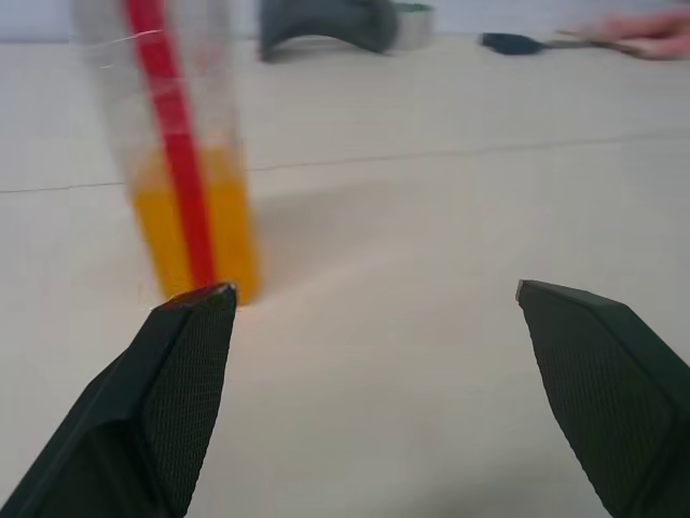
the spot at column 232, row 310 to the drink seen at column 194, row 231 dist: 8.1 centimeters
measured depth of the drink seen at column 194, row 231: 16.7 centimeters
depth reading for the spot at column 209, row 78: 13.7 centimeters
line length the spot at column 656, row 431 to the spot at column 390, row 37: 55.3 centimeters
